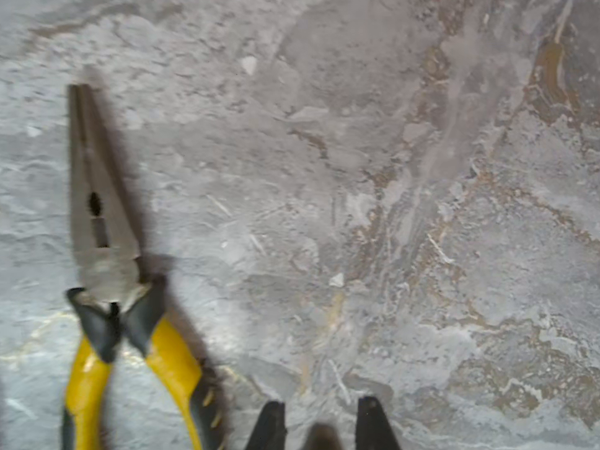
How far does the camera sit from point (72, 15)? 14.1 cm.
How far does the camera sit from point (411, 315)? 18.2 cm.
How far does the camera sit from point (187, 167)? 15.7 cm.
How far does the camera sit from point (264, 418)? 8.2 cm.
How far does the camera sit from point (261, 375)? 18.2 cm.
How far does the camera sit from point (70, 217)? 14.8 cm.
